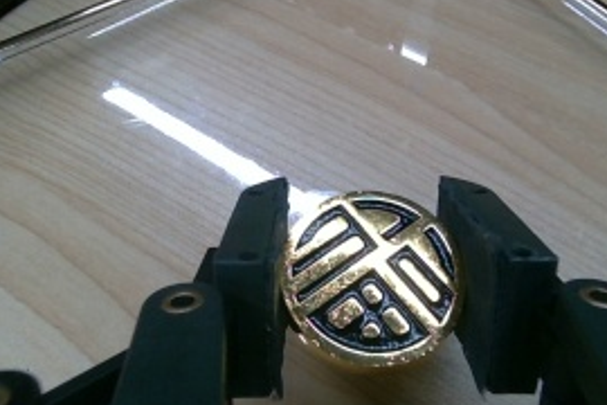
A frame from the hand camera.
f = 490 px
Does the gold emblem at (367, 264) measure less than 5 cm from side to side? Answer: Yes.
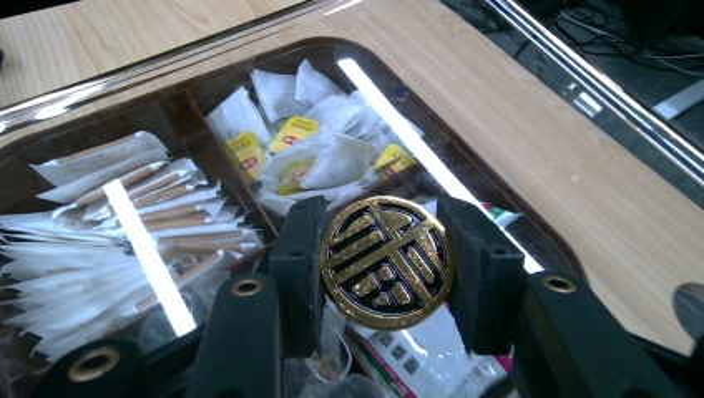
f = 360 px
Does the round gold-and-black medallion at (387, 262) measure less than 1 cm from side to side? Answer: No.
